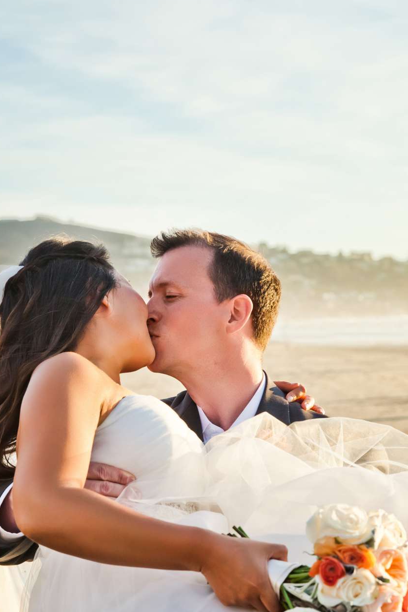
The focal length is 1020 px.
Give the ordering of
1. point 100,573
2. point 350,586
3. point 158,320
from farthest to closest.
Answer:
point 158,320 → point 100,573 → point 350,586

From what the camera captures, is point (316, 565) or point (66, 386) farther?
point (66, 386)

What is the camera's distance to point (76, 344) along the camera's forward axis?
2.91 meters

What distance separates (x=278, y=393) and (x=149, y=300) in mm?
667

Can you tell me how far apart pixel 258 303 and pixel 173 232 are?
0.47 meters

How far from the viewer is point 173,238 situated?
4312 millimetres

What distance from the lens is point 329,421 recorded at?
3.21 m

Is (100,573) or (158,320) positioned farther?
(158,320)

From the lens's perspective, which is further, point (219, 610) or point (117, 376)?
point (117, 376)

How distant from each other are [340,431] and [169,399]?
1480 mm

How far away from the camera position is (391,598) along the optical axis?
214 cm

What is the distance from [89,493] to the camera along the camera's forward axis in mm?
2366

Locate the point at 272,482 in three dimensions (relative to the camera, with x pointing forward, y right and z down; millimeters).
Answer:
(2740, 185, 476)

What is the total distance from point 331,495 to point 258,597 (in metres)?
0.40

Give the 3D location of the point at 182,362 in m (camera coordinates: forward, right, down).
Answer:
(4.08, -0.09, 0.22)

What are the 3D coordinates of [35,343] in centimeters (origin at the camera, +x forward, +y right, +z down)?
(290, -48, 11)

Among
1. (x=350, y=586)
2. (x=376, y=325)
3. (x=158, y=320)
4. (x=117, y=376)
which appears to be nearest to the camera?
(x=350, y=586)

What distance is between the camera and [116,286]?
123 inches

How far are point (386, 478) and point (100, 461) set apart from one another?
0.78m

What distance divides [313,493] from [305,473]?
6.2 inches

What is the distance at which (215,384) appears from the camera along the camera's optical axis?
414cm

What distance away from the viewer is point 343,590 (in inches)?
84.0

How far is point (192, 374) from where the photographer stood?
410 centimetres
